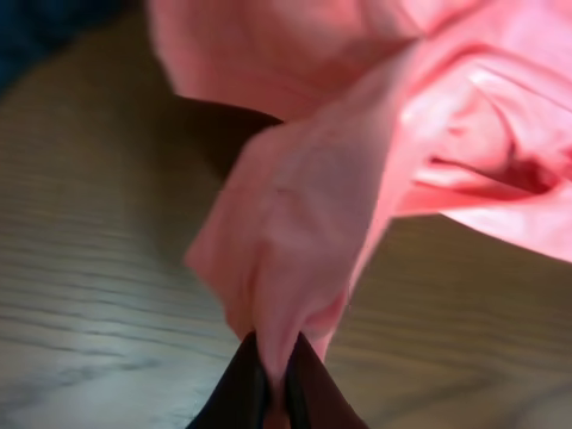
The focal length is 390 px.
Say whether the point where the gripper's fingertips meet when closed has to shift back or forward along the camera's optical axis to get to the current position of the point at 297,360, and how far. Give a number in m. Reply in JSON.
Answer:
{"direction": "back", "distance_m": 0.020}

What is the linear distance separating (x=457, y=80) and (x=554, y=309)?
178mm

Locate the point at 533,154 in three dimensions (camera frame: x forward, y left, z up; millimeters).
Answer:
(232, -146, 36)

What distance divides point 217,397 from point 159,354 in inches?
5.97

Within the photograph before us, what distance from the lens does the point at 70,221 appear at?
7.21 inches

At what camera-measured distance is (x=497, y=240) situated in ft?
0.838

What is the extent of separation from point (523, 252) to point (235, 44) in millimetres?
226

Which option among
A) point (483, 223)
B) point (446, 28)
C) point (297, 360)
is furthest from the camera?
point (483, 223)

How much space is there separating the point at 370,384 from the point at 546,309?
0.139 m

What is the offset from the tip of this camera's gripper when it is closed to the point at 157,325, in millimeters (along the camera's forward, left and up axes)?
(101, 62, -23)

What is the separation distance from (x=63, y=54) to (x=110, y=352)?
147 mm

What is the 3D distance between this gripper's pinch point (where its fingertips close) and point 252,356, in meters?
0.019

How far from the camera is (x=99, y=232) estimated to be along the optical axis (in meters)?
0.187

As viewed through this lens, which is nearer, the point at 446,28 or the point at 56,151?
the point at 56,151

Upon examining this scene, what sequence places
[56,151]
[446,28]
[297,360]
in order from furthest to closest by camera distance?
[446,28], [56,151], [297,360]

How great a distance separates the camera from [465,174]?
222 millimetres

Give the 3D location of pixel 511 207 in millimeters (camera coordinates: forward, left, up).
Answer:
(231, -133, 4)

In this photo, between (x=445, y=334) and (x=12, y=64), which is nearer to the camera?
(x=12, y=64)

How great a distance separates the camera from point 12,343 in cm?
17.7

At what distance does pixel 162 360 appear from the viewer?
0.197m

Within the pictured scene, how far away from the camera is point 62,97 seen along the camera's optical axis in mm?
180

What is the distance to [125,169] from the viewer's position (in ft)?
0.623

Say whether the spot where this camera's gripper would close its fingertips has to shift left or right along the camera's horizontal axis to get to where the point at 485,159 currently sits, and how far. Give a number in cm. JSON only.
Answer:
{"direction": "right", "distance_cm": 11.9}

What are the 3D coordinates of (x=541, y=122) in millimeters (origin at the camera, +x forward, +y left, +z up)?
(228, -149, 54)

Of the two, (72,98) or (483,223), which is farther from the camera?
(483,223)

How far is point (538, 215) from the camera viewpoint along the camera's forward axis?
0.781 ft

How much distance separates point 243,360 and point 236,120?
15.2 centimetres
